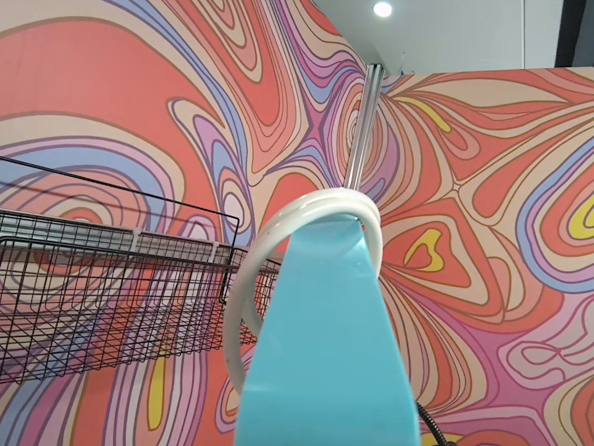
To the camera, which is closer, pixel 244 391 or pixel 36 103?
pixel 244 391

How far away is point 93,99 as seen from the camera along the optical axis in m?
0.45

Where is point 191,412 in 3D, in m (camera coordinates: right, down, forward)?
(-0.182, 0.311, 0.640)

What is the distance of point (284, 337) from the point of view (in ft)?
0.27

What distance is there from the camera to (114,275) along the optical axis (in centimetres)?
50.0

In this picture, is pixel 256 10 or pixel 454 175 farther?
pixel 454 175

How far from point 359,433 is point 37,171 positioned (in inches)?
18.19

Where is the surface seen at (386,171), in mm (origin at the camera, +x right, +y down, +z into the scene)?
(230, -121, 932)

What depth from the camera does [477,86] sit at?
0.83 m

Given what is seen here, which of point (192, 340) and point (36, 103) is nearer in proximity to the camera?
point (36, 103)

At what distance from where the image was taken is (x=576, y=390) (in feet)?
2.14

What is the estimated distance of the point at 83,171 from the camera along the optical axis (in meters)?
0.45

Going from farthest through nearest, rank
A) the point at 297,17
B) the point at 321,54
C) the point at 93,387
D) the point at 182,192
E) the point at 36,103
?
1. the point at 321,54
2. the point at 297,17
3. the point at 182,192
4. the point at 93,387
5. the point at 36,103

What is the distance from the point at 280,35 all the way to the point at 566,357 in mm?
795

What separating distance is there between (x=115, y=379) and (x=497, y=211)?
0.77 meters

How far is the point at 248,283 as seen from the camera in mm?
136

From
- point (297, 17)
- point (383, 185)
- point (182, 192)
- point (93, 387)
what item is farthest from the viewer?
point (383, 185)

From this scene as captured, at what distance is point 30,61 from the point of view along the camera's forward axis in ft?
1.31

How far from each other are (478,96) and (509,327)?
0.48 meters

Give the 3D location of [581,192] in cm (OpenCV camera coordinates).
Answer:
(56.3, -5.5, 69.4)

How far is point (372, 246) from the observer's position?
17.3cm

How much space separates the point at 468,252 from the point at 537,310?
17.0 centimetres

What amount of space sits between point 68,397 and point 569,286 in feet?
2.79
